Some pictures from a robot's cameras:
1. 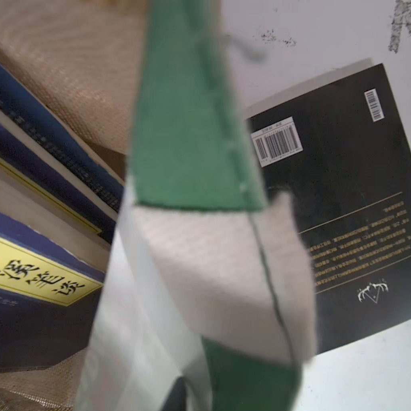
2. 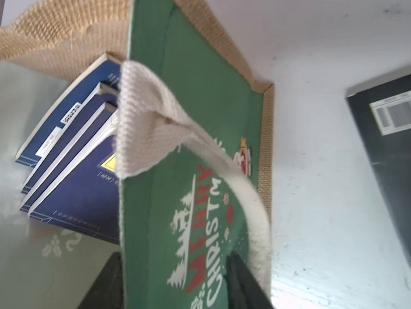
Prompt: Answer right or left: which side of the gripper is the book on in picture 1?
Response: Right

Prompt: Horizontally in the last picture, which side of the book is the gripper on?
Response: Right

